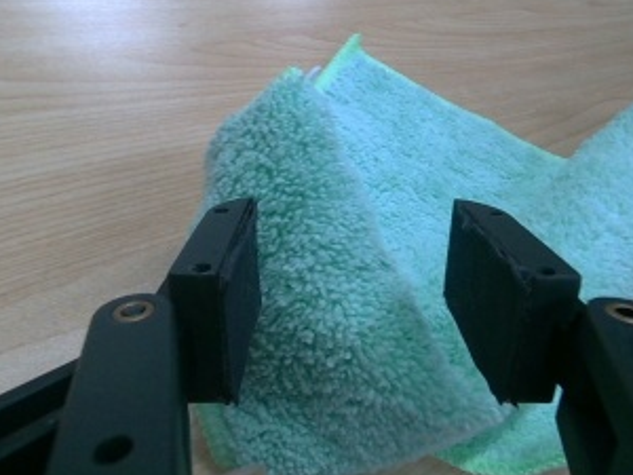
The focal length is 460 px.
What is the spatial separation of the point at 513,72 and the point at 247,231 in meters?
0.252

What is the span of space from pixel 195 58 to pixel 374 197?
0.346 feet

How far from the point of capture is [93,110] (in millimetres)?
179

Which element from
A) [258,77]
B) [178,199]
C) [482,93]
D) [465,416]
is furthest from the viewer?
[482,93]

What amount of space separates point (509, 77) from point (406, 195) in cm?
14.0

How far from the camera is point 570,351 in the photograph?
0.076 m

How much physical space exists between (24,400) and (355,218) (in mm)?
78

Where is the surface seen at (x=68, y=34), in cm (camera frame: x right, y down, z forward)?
(-10.6, -8.7, 19.8)

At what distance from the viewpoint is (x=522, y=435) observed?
137 millimetres

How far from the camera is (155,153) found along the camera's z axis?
0.578ft

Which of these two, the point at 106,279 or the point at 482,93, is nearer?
the point at 106,279

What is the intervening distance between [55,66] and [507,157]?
209 mm

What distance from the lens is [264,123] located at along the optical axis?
0.127 metres

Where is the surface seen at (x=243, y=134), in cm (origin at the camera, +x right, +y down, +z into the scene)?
(-2.0, -2.9, 12.8)

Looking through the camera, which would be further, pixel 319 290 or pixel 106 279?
pixel 106 279

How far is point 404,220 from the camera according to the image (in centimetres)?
18.7

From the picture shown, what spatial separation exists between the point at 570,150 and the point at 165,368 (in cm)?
25.9

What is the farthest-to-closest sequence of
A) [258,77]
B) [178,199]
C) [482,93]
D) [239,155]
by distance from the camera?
[482,93] → [258,77] → [178,199] → [239,155]

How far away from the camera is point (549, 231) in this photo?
0.609 feet

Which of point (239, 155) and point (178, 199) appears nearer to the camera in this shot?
point (239, 155)

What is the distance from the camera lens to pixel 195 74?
0.675 feet

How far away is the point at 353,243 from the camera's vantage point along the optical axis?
11.4 centimetres

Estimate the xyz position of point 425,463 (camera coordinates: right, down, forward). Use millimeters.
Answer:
(33, 68, 135)
